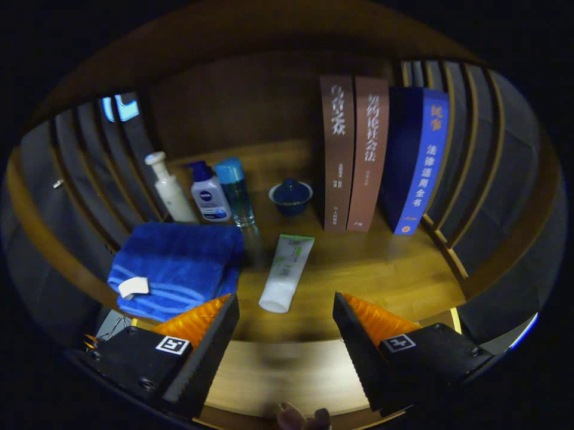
Q1. Locate the wooden countertop and estimate the distance from the camera (meters). It may not be in the frame, in which case answer "n/a".
A1. 378,275, 0.22 m

Q2. So how much further back is the folded blue towel at 177,266 than pixel 348,300, then? No need to be exact. Reply in plain English. It may not be in the frame, in which case answer "n/a".
A2. by 0.06 m

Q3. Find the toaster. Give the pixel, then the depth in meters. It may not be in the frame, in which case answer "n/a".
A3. n/a

Q4. Compute the norm of the vector from pixel 253,275 to pixel 229,276. No need to be exact. Reply in plain English.
A4. It's about 0.03 m.

